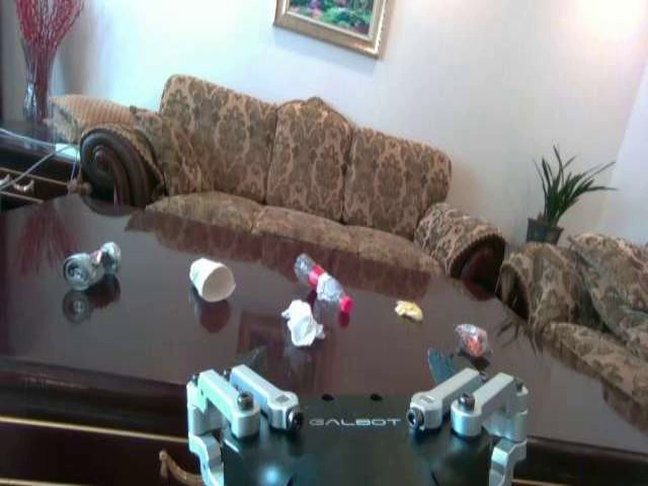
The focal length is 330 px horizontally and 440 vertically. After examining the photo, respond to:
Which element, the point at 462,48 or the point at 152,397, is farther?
the point at 462,48

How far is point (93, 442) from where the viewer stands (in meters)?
0.557

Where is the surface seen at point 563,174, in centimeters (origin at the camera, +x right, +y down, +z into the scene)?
(190.7, -44.1, 265.6)

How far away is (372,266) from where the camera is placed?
52.69 inches

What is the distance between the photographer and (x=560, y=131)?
277.9 centimetres

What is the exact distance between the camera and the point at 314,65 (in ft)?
8.268

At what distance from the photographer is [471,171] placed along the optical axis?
2769 millimetres

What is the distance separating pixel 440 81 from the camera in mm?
2626

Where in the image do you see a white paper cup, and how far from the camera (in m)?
(212,278), 0.763 m

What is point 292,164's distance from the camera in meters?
2.303

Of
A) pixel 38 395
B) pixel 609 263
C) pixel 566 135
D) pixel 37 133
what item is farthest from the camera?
pixel 566 135

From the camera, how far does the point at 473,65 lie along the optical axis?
262.8cm

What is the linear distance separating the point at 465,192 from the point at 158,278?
256.7cm

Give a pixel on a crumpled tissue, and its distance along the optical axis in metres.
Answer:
(302,323), 0.716 metres

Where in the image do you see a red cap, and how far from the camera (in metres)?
(346,304), 0.895 metres

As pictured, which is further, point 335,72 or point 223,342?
point 335,72

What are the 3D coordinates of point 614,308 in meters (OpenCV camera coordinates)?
(1.269, 0.204, 1.454)

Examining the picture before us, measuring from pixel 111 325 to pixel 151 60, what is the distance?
2291 millimetres

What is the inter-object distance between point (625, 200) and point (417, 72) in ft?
6.424

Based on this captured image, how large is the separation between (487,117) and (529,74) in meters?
0.419
